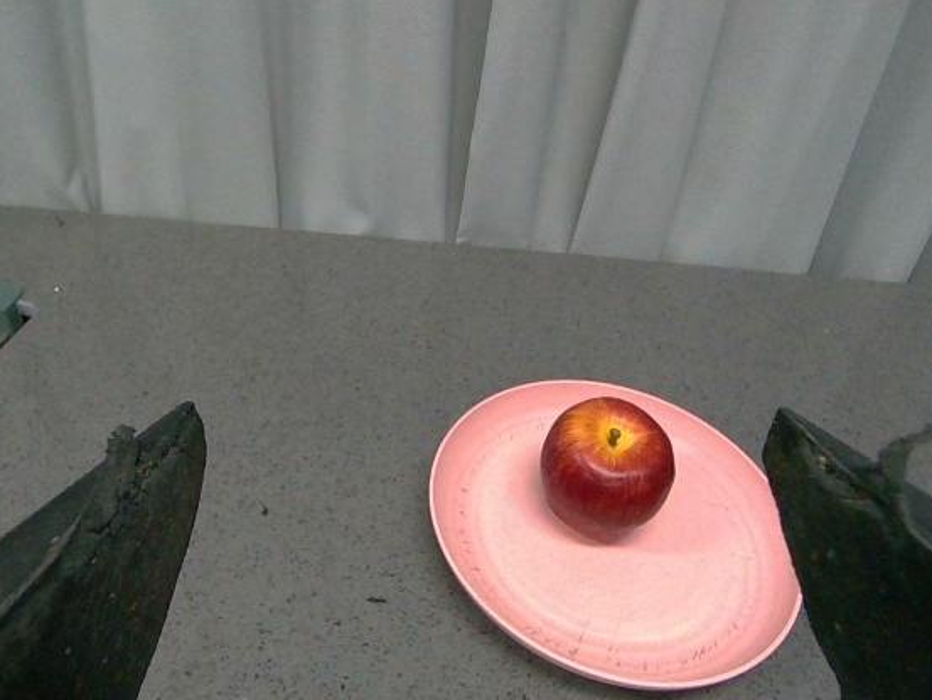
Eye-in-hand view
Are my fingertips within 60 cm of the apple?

yep

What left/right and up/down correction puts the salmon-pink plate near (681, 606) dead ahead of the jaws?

Correction is 14.3 cm to the right and 27.7 cm down.

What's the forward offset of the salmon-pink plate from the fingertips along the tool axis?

Around 16.8 cm to go.

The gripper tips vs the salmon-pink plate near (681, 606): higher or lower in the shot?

In the shot, the gripper tips appear higher than the salmon-pink plate near (681, 606).

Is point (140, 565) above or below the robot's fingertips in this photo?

In the photo, point (140, 565) is below the robot's fingertips.

